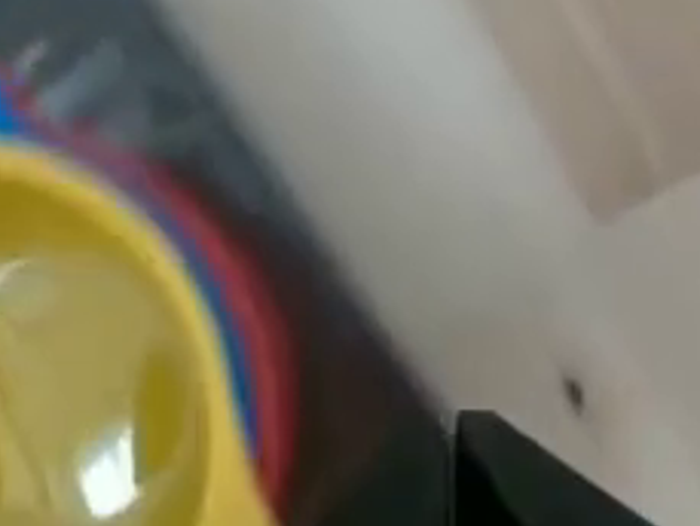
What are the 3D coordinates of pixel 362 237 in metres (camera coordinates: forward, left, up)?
(0.184, -0.002, 0.005)

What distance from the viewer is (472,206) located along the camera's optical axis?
0.597 ft

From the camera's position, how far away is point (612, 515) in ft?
0.257

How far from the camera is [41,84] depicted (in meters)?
0.192

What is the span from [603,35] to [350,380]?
0.078m

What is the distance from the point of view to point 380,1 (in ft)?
0.604

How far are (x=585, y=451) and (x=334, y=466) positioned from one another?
4.6 centimetres

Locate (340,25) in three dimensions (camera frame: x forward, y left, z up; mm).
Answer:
(185, 2, 44)

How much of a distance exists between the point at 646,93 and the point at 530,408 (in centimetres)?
6.0

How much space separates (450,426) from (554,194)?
0.046 m

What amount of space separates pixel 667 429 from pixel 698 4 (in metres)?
0.076

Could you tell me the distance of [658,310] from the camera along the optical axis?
7.00 inches

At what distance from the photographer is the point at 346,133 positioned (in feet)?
0.606

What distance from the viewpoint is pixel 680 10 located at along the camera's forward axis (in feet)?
0.582

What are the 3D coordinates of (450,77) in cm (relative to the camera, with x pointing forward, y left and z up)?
(18.2, -1.9, 3.4)

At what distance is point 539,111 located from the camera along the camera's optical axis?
0.180 m

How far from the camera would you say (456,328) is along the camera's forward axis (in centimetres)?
18.2

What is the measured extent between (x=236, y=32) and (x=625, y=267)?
3.31 inches
